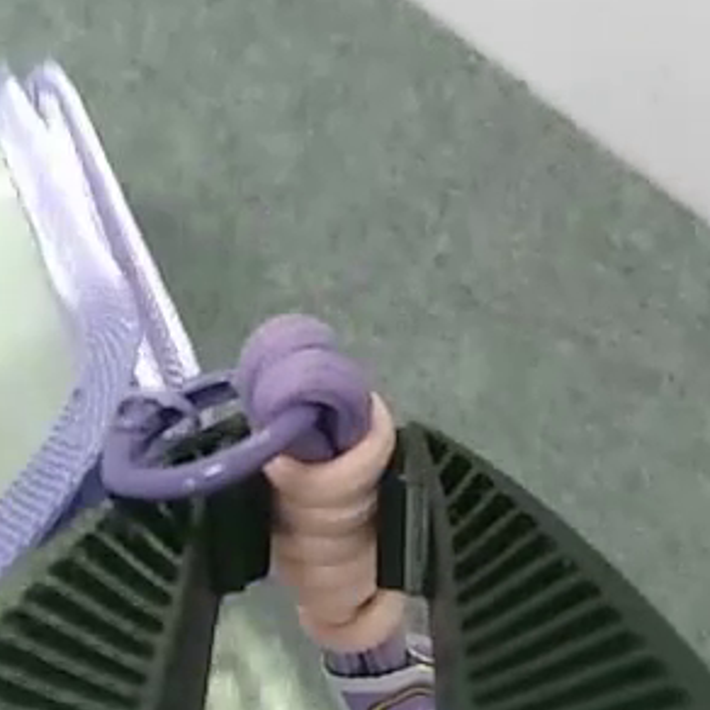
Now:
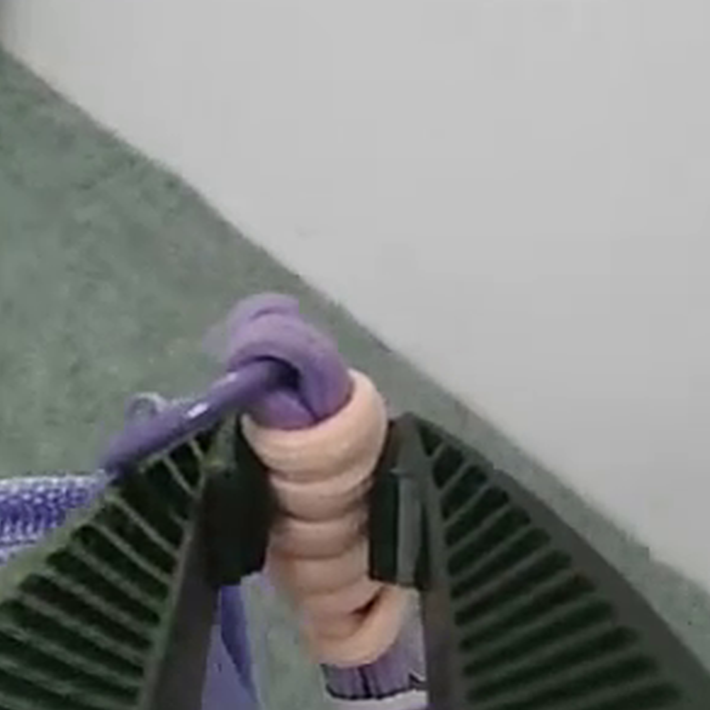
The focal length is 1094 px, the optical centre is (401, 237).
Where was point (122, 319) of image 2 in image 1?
[276, 89]
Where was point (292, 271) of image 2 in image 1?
[464, 35]
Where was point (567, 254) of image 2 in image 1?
out of view
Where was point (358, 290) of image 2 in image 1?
[542, 55]
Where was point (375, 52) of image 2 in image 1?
out of view
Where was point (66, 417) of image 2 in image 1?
[219, 195]
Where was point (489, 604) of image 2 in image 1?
on the gripper
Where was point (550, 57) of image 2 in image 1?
out of view
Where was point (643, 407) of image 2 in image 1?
out of view
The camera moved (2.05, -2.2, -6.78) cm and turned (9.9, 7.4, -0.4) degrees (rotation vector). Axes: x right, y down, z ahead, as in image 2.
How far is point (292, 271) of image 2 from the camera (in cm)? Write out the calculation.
In image 1: (464, 35)
Lens distortion: small
Without the rotation = (464, 35) rotated by (-9.9, -7.4, 0.4) degrees = (323, 226)
Parallax in y = 226 − 271 = -45 px
Pixels from centre = 226 − 237 = -11 px
Depth = (focal length × move down − pixels from centre × move ahead) / parallax = (1094 × (-2.2) − (-11) × (-6.78)) / (-45) = (-2406.8 − 74.58) / (-45) = -2481.38 / (-45) = 55.1 cm
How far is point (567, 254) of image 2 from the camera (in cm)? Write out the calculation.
In image 1: out of view, so can't triangulate
Estimated depth ≈ 47.6 cm
